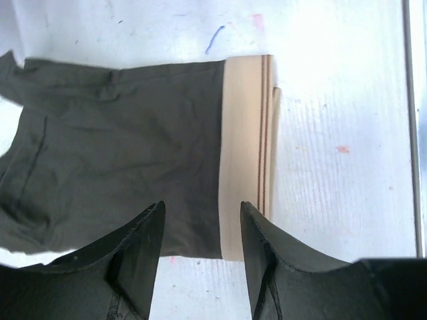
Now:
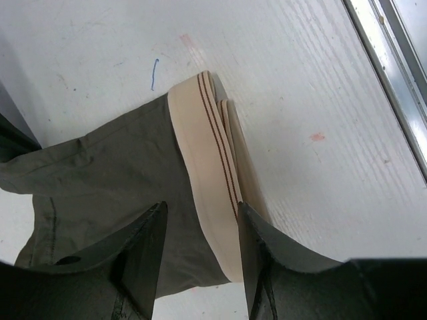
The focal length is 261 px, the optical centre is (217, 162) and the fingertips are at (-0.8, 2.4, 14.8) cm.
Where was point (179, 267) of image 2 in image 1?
[175, 231]
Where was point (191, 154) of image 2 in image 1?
[232, 127]
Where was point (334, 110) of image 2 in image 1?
[365, 131]
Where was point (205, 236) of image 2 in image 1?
[219, 209]
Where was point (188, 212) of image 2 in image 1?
[208, 180]
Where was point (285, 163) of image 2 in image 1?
[307, 163]
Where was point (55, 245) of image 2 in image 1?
[33, 171]
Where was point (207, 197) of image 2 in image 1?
[234, 172]
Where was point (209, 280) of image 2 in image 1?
[200, 251]
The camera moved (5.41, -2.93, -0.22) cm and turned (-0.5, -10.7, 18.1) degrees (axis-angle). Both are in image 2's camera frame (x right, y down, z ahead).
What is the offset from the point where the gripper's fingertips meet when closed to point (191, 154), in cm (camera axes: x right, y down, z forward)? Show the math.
Match in image 1: (232, 127)
Lens distortion: small
Corrected for the turn = (232, 127) rotated by (0.5, 10.7, -18.1) degrees = (269, 113)
Shift in x = 269 - 191 = 78 px
Pixels from centre = 269 - 217 = 52 px
Depth = (focal length × move right - pixels from centre × move ahead) / shift = (261 × 5.41 - 52 × (-0.22)) / 78 = (1412.01 - (-11.44)) / 78 = 1423.45 / 78 = 18.2 cm
Right of the camera = (x - centre x) × depth / focal length = (191 - 217) × 18.2 / 261 = -1.8 cm
Down from the camera = (y - centre y) × depth / focal length = (154 - 162) × 18.2 / 261 = -0.6 cm
From the fingertips = (right, down, depth) - fingertips = (-1.8, -0.6, 18.2) - (-0.8, 2.4, 14.8) = (-1.0, -3.0, 3.4) cm
Would the fingertips close on that exact spot? no
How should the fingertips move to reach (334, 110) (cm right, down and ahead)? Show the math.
Match in image 1: (365, 131)
Lens distortion: small
Corrected for the turn = (365, 131) rotated by (0.5, 10.7, -18.1) degrees = (417, 66)
Shift in x = 417 - 334 = 83 px
Pixels from centre = 417 - 217 = 200 px
Depth = (focal length × move right - pixels from centre × move ahead) / shift = (261 × 5.41 - 200 × (-0.22)) / 83 = (1412.01 - (-44)) / 83 = 1456.01 / 83 = 17.5 cm
Right of the camera = (x - centre x) × depth / focal length = (334 - 217) × 17.5 / 261 = 7.8 cm
Down from the camera = (y - centre y) × depth / focal length = (110 - 162) × 17.5 / 261 = -3.5 cm
From the fingertips = (right, down, depth) - fingertips = (7.8, -3.5, 17.5) - (-0.8, 2.4, 14.8) = (8.6, -5.9, 2.7) cm
Would the fingertips close on that exact spot? no
